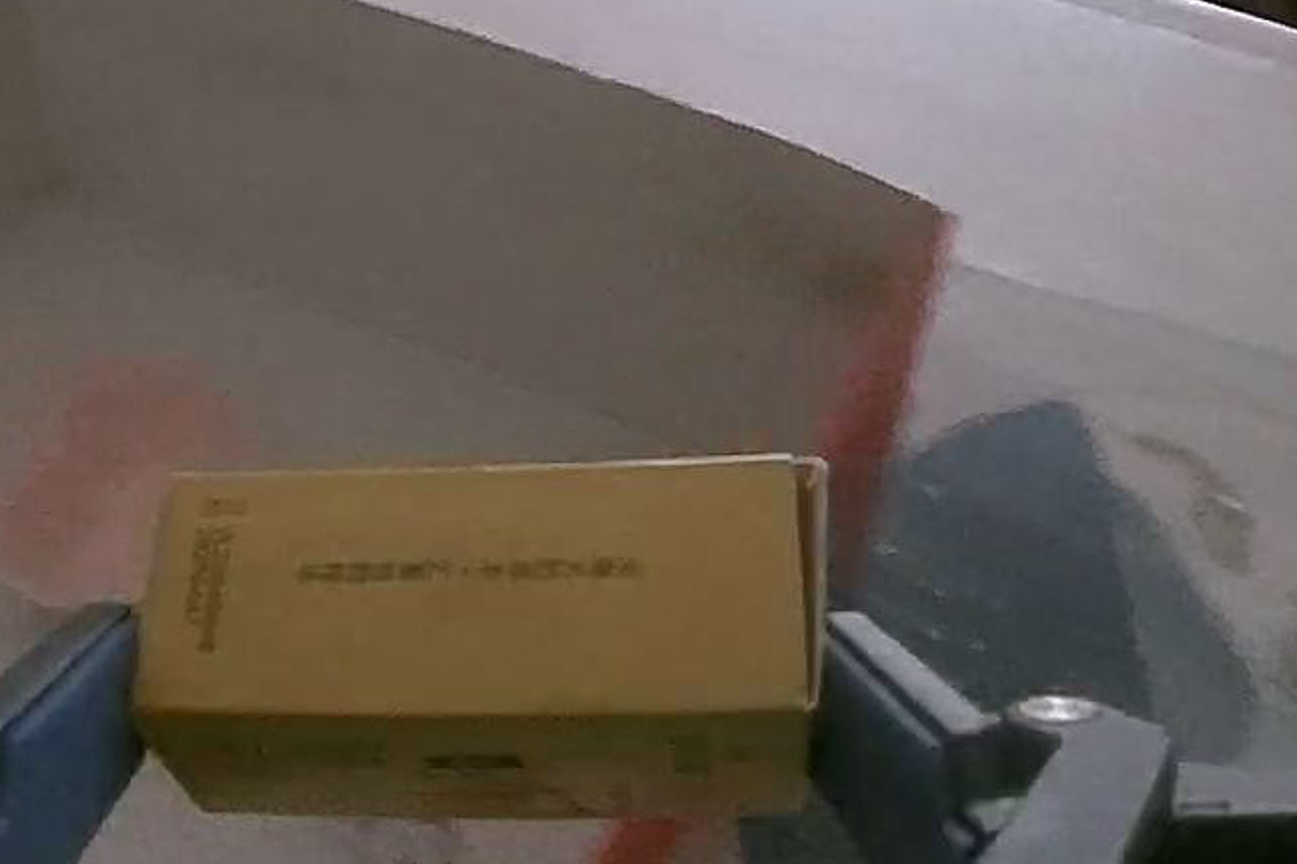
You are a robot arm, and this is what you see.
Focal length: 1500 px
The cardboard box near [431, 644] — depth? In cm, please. 13.2
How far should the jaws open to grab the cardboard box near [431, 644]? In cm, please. 3.3
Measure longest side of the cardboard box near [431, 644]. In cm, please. 6.2
